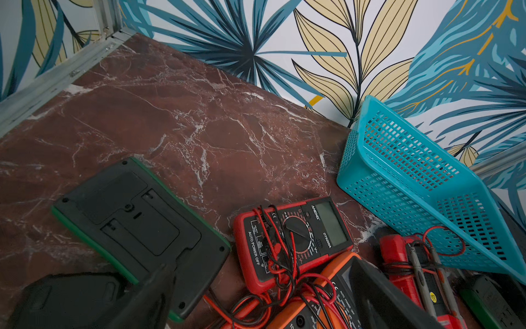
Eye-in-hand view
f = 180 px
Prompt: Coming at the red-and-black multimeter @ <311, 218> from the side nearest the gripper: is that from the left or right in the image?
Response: left

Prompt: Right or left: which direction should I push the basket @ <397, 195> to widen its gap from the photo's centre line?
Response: right

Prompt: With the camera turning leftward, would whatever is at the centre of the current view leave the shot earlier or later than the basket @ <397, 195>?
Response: later

